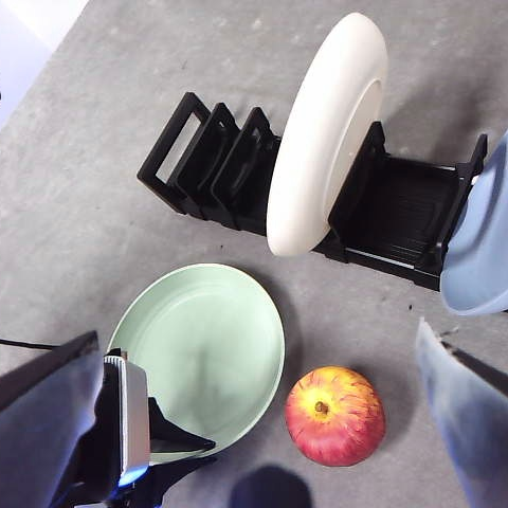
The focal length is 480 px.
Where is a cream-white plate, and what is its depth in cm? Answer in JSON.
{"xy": [324, 132], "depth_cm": 31.0}
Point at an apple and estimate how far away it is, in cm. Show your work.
Position in the image: (334, 416)
Endpoints: (286, 416), (384, 416)
Apparent span = 384 - 286 = 98 px
True span ≈ 7.3 cm
Depth = focal length · true span / apparent span = 480 · 7.3 / 98 = 35.8 cm
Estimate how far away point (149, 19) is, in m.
0.781
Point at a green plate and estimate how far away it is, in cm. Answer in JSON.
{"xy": [202, 344], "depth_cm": 47.9}
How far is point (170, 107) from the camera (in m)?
0.665
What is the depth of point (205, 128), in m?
0.520
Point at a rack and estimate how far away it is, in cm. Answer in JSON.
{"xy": [403, 217], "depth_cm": 44.7}
